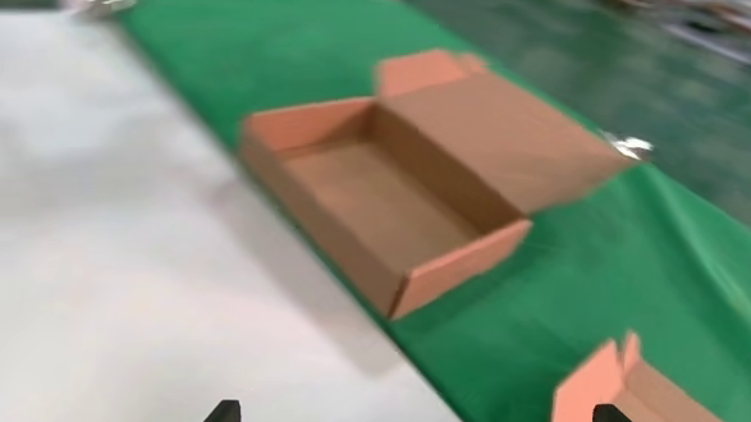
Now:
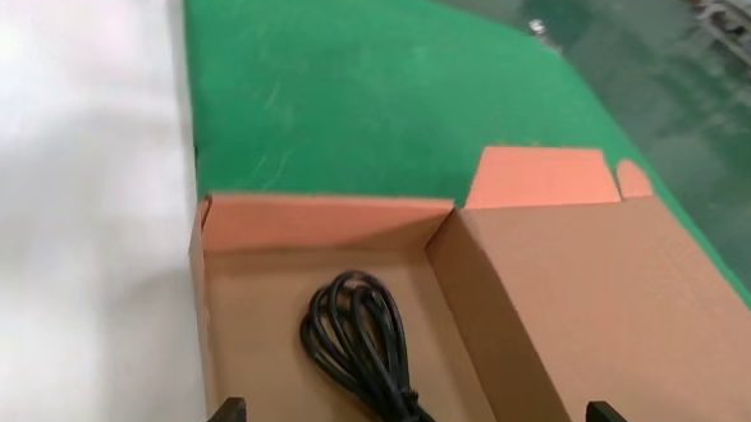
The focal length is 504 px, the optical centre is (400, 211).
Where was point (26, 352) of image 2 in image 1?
[187, 226]
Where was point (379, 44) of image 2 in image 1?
[277, 29]
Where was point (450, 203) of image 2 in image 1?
[371, 97]
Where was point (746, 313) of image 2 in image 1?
[557, 105]
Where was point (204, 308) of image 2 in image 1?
[268, 178]
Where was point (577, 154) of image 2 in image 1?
[434, 49]
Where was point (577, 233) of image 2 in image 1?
[450, 93]
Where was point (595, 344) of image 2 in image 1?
[478, 139]
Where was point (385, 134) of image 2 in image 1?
[311, 82]
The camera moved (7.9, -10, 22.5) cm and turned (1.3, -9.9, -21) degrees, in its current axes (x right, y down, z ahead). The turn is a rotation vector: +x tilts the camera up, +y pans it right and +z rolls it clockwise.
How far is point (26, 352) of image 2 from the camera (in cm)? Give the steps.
In image 1: (187, 226)
Lens distortion: small
With the camera's turn undone = (187, 226) rotated by (-1.3, 9.9, 21) degrees = (288, 178)
Shift in x = 288 - 26 = 262 px
Pixels from centre = 288 - 400 = -112 px
Depth = (focal length × move right - pixels from centre × move ahead) / shift = (504 × 7.9 - (-112) × 22.5) / 262 = (3981.6 - (-2520)) / 262 = 6501.6 / 262 = 24.8 cm
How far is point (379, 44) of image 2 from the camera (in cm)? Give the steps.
In image 1: (277, 29)
Lens distortion: small
With the camera's turn undone = (277, 29) rotated by (-1.3, 9.9, 21) degrees = (434, 29)
Shift in x = 434 - 379 = 55 px
Pixels from centre = 434 - 400 = 34 px
Depth = (focal length × move right - pixels from centre × move ahead) / shift = (504 × 7.9 - 34 × 22.5) / 55 = (3981.6 - 765) / 55 = 3216.6 / 55 = 58.5 cm
